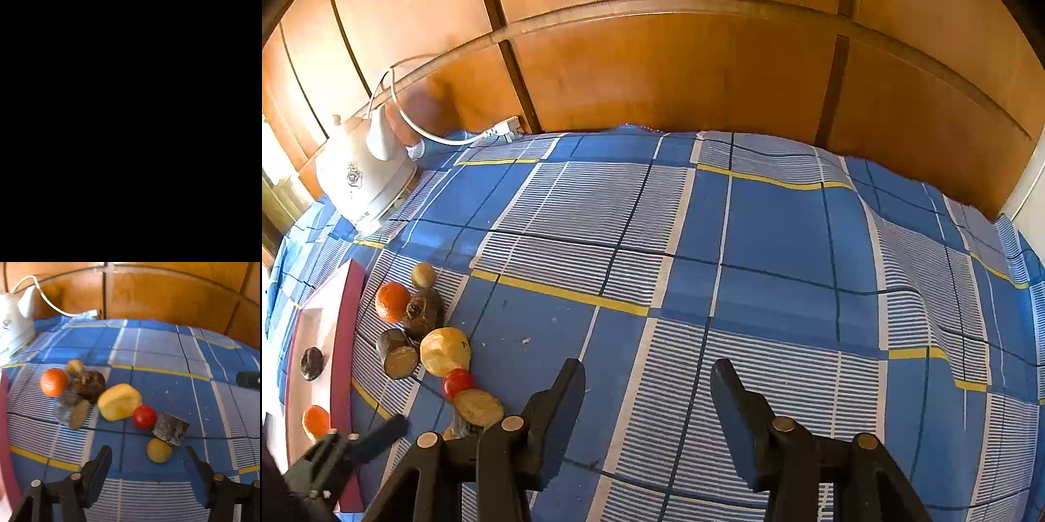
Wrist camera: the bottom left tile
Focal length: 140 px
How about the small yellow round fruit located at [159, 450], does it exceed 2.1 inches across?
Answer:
No
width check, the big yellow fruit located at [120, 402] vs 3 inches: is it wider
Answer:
No
